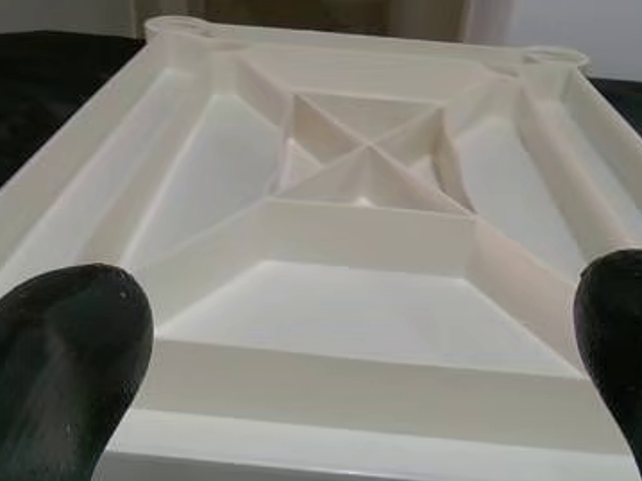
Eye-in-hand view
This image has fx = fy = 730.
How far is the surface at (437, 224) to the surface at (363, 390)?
Approximately 13.2 cm
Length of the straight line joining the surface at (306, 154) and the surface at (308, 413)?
Approximately 22.1 cm
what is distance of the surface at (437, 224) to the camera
Approximately 31.9 cm
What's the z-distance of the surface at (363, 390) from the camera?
Approximately 20.3 cm
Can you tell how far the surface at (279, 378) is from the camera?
Approximately 20.5 cm
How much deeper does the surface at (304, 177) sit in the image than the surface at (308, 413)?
Approximately 17.6 cm
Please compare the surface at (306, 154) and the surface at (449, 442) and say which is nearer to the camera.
The surface at (449, 442)
